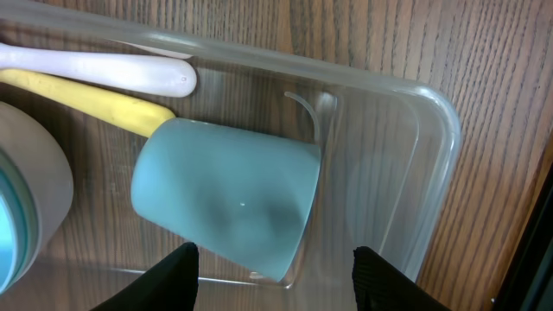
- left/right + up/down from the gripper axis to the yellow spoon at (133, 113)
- 8.6 centimetres left, then 2.1 centimetres up
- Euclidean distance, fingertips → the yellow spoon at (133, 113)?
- 12.7 centimetres
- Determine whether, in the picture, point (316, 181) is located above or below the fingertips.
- above
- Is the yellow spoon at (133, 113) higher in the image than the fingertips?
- yes
